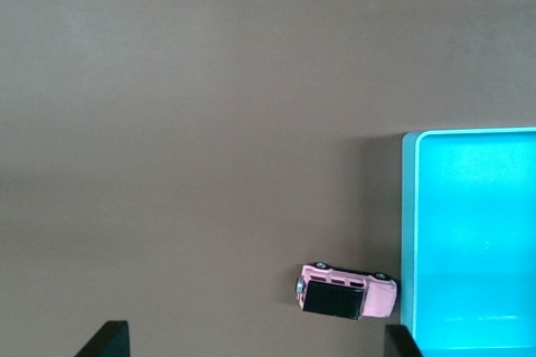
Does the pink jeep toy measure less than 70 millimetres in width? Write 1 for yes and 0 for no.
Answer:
1
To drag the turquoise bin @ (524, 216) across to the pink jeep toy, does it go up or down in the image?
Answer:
Down
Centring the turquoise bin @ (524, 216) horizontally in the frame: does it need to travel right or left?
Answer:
Left
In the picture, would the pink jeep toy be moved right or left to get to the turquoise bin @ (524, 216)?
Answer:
Right
